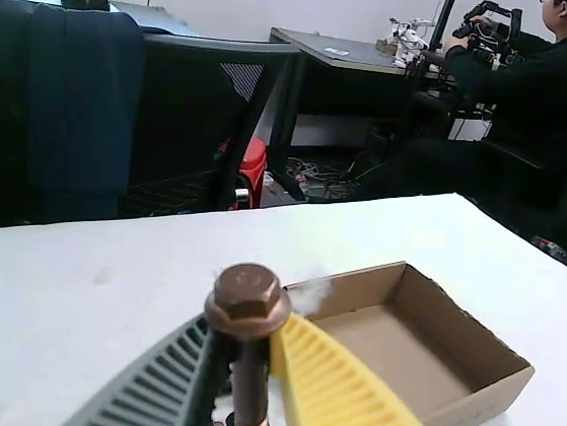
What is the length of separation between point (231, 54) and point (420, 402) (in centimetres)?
50.9

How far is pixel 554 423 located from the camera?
1.448ft

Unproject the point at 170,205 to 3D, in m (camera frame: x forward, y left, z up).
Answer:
(0.873, 0.216, 0.015)

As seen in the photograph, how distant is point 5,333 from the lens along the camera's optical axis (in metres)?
0.382

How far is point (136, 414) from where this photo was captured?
8.6cm

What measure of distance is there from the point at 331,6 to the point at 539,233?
154.2 centimetres

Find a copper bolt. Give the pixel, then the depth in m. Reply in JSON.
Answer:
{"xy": [246, 359], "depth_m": 0.121}

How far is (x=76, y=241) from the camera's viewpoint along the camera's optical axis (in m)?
0.509

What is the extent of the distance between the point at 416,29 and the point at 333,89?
1.765 feet

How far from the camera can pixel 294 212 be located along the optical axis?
0.664 m

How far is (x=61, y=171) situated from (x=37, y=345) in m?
0.289

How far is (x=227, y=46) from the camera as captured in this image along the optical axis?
64.4 cm

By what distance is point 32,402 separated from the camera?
0.334 meters

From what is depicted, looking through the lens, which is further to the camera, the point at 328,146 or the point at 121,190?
the point at 328,146

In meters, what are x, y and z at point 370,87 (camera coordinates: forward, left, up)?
(2.516, -0.474, 0.682)

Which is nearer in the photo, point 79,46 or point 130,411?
point 130,411

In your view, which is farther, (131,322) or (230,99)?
(230,99)

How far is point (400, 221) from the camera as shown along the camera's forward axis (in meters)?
0.733
